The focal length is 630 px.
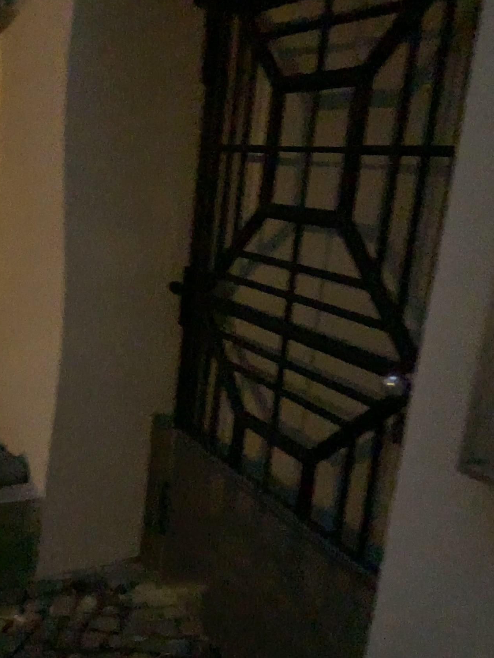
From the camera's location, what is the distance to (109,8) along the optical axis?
189 cm

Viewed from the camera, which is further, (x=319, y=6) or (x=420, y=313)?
(x=319, y=6)

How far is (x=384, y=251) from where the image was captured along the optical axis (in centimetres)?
150

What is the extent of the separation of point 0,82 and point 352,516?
2.79 m

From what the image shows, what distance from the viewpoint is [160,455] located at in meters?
2.29

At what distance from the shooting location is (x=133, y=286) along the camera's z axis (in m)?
2.14

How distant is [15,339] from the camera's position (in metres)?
2.75

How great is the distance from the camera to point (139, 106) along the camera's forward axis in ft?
6.57

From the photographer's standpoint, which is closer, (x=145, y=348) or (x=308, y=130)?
(x=308, y=130)

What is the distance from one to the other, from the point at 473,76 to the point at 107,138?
1.39 metres

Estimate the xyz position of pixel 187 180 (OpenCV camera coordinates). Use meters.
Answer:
(-0.21, -0.51, 2.14)

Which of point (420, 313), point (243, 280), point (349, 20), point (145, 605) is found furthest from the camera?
point (145, 605)

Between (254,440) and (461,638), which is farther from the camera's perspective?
(254,440)

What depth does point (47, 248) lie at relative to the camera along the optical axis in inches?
93.0

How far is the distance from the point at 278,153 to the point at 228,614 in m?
1.43

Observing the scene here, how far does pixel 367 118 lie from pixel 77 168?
946 mm

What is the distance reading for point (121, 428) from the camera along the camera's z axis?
7.36 ft

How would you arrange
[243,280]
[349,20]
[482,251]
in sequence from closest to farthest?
[482,251], [349,20], [243,280]

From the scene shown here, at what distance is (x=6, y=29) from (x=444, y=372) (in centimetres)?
320

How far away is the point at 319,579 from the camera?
161cm

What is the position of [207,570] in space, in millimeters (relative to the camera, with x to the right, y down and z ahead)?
(-130, 799, 2086)

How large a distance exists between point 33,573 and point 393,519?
166cm

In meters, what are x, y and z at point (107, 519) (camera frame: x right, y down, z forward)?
(-0.51, 0.69, 2.29)
